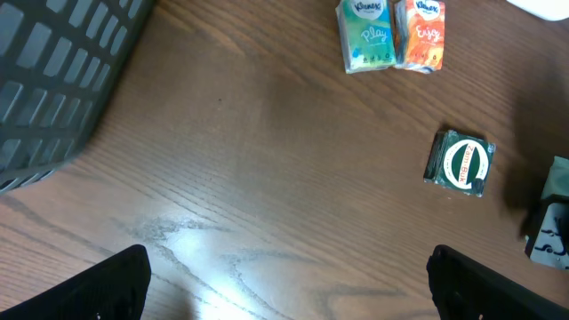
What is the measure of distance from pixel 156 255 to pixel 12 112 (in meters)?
0.197

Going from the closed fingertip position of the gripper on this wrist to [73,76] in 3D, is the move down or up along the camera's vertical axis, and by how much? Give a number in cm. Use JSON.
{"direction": "up", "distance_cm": 9.6}

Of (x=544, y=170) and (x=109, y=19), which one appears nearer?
(x=109, y=19)

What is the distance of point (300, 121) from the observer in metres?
0.326

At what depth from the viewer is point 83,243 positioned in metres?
0.304

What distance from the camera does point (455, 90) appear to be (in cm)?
34.6

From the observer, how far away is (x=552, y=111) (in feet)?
1.188

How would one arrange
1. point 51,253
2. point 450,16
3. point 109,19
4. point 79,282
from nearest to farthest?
point 79,282, point 109,19, point 51,253, point 450,16

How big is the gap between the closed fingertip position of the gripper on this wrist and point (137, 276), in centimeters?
4.6

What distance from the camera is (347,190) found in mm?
335

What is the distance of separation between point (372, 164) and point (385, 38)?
13.7cm

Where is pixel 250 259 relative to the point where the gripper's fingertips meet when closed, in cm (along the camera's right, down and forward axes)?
(-4.0, 7.7, 22.9)

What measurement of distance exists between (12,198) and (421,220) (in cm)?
44.9

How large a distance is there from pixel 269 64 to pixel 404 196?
0.719 ft

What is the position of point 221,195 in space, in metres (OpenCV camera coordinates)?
(-0.072, 0.038, 0.319)

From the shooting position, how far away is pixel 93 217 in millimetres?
304

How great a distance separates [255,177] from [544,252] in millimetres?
302

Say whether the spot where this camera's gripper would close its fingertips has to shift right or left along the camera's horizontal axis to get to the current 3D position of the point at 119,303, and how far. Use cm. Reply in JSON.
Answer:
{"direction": "left", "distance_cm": 4.7}

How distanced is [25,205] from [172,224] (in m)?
0.149

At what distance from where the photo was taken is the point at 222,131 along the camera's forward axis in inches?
12.46

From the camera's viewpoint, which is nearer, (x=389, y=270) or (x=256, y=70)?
(x=256, y=70)

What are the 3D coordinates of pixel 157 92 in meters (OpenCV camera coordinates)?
(-0.138, -0.073, 0.307)

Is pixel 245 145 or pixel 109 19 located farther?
pixel 245 145

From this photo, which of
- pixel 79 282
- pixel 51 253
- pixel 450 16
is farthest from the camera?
pixel 450 16

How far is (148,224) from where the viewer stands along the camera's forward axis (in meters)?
0.311

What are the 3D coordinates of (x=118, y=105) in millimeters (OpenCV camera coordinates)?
(-178, -59, 303)

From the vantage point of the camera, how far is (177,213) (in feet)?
1.029
